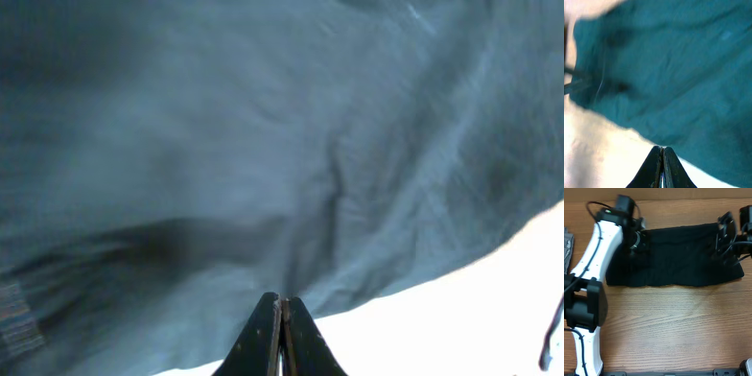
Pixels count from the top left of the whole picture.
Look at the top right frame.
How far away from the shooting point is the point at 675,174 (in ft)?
0.20

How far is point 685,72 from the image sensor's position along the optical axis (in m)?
0.27

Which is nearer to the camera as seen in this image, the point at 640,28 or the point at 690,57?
the point at 690,57

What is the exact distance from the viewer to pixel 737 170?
8.46 inches

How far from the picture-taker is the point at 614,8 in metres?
0.37

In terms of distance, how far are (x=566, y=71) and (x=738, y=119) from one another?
0.23m

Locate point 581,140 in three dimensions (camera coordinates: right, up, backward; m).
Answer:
(-0.216, -0.131, -0.479)

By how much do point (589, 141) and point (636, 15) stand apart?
1.097ft

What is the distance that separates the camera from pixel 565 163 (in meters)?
0.54

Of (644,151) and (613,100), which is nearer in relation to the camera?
(644,151)

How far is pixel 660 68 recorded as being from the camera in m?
0.30

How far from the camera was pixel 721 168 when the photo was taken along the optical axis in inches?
8.94

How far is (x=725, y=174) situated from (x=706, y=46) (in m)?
0.18

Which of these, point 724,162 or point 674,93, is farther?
point 674,93

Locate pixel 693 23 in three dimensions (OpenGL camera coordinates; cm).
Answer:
(5.4, 10.9, -25.9)

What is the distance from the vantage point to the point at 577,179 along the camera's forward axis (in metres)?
0.50

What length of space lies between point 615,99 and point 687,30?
0.20m
